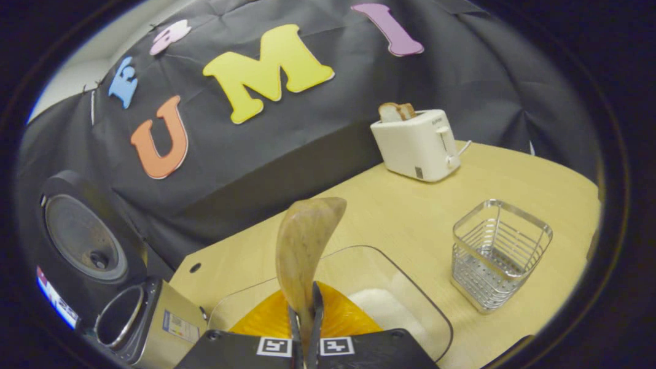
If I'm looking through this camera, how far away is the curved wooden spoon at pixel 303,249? Approximately 92 millimetres.
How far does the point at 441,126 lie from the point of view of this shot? 369 millimetres from the camera.
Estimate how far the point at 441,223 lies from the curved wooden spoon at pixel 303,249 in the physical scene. 308 millimetres or so.
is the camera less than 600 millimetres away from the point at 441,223 Yes.
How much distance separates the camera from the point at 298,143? That's 593 millimetres.
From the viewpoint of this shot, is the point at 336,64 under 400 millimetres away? No.
